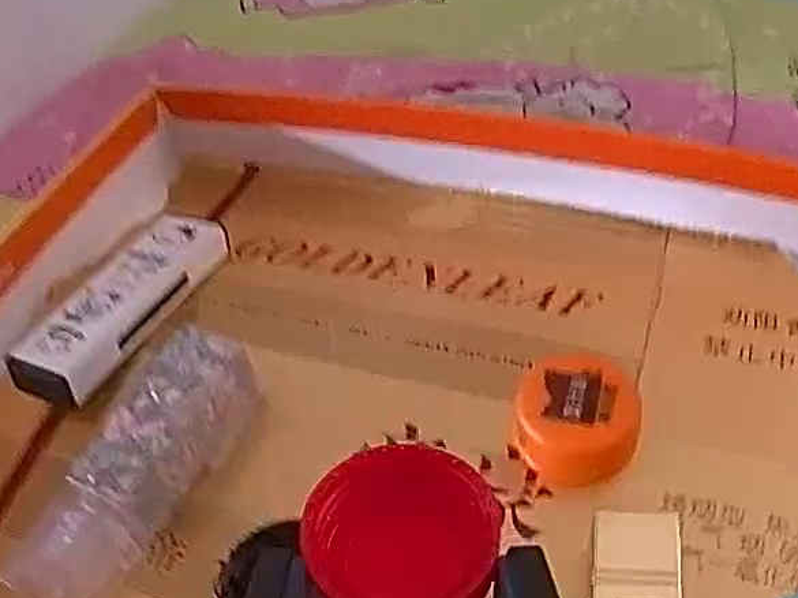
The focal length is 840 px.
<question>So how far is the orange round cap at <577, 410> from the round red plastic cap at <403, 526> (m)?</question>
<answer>approx. 0.074 m</answer>
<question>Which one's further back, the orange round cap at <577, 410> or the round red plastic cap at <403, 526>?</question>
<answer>the orange round cap</answer>
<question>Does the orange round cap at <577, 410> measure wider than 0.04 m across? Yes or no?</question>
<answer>no</answer>
